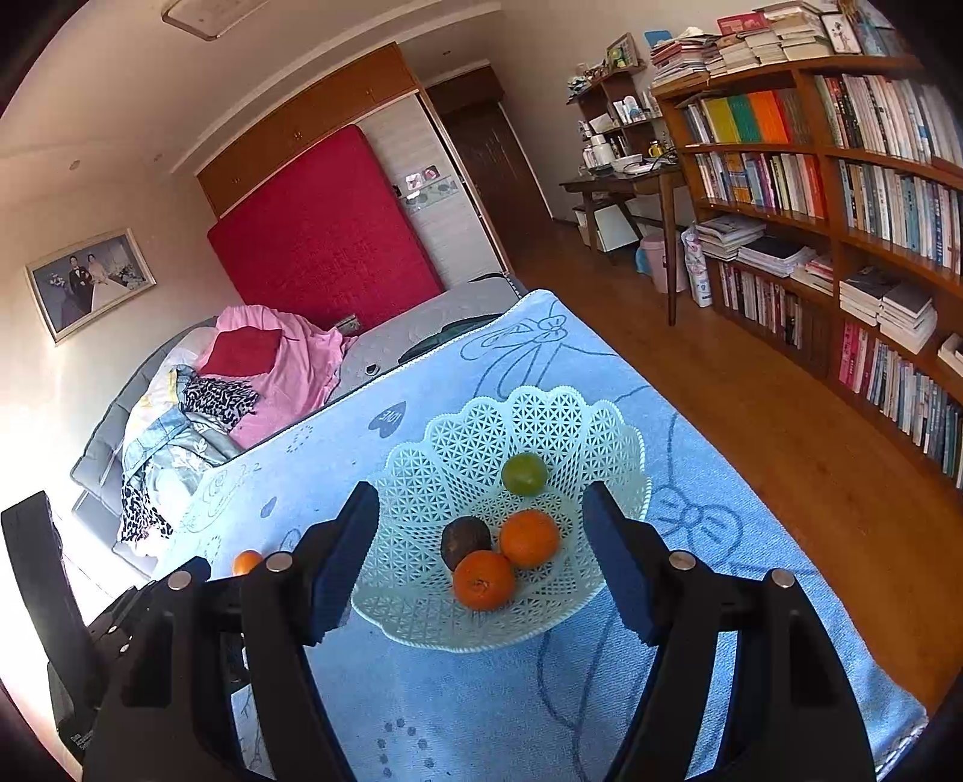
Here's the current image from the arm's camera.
Seen from the camera, the offset of the white lattice basket at <439, 479> from the dark fruit at <466, 536> is 3 centimeters to the left, 2 centimeters up and 8 centimeters forward.
The dark fruit at <466, 536> is offset from the green fruit at <523, 473>, in the camera's directions, by 4 centimeters to the left, 4 centimeters down and 3 centimeters back.
